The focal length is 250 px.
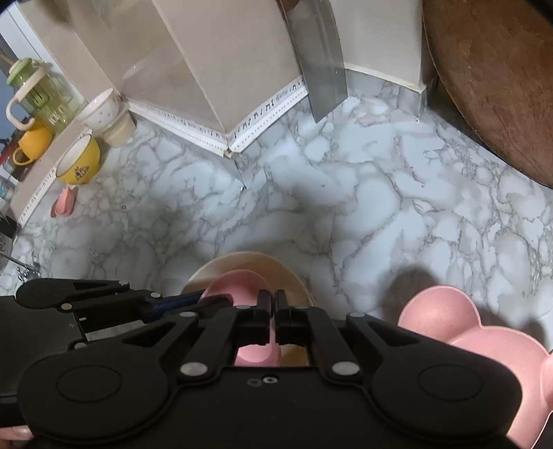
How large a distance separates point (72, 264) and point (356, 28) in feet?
2.094

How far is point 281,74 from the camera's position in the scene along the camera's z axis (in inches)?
11.78

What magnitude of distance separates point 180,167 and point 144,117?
0.173 m

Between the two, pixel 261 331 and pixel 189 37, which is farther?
pixel 189 37

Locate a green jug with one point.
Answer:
(38, 93)

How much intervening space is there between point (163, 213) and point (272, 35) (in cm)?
29.7

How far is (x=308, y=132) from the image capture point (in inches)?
14.53

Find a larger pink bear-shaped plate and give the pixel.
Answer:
(484, 342)

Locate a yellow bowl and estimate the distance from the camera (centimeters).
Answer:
(78, 162), 43.0 centimeters

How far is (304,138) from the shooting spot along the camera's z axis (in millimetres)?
364

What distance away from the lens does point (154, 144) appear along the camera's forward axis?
0.474 metres

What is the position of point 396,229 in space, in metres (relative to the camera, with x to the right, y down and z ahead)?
(0.142, -0.007, 0.267)

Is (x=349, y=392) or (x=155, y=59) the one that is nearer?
(x=349, y=392)

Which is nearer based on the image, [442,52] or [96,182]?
[442,52]

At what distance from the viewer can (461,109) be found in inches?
9.88

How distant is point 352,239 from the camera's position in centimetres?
27.7

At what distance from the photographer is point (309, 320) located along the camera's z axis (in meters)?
0.090

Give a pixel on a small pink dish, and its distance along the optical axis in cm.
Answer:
(64, 202), 44.8 cm

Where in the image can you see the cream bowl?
(249, 259)

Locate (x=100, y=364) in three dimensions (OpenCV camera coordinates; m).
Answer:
(-0.044, 0.034, 0.050)

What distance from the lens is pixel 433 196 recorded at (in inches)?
10.67

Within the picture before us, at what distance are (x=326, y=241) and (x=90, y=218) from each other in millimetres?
457
